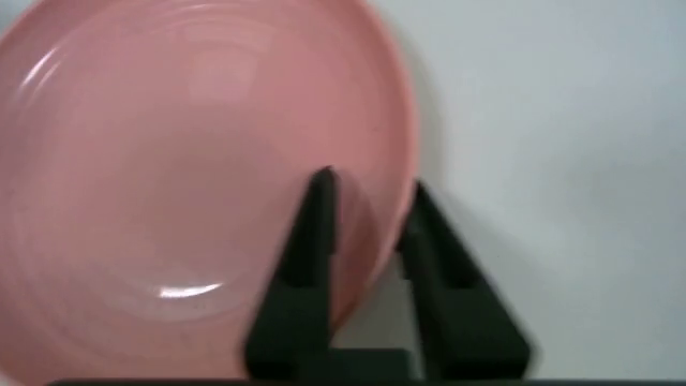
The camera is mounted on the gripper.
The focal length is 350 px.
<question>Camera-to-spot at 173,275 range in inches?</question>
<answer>5.7 in</answer>
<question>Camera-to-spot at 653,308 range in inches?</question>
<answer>4.1 in</answer>
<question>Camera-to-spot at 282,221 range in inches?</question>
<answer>5.5 in</answer>
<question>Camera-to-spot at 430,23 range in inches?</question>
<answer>5.4 in</answer>
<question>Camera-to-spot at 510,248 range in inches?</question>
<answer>4.5 in</answer>
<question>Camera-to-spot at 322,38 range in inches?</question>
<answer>5.5 in</answer>
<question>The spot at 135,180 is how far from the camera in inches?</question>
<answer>6.0 in</answer>
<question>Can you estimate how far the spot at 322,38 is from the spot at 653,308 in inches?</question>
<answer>5.7 in</answer>
